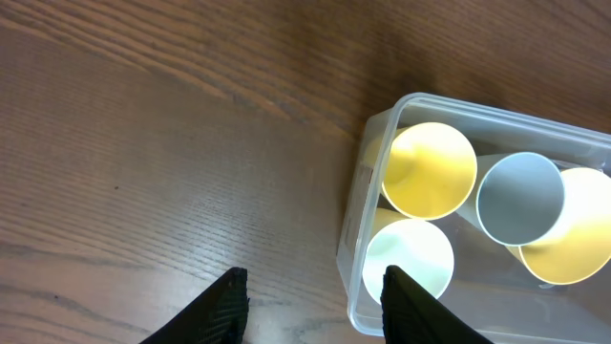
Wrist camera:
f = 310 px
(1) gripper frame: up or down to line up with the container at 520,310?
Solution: Move the gripper down.
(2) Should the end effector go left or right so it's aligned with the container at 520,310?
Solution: It's right for the container at 520,310.
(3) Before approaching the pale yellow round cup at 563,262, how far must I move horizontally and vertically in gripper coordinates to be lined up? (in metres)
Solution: It's 0.262m to the right and 0.149m down.
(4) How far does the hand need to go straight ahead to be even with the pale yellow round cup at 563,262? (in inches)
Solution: 6.8in or so.
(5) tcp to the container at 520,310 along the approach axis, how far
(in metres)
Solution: About 0.188m, forward only.
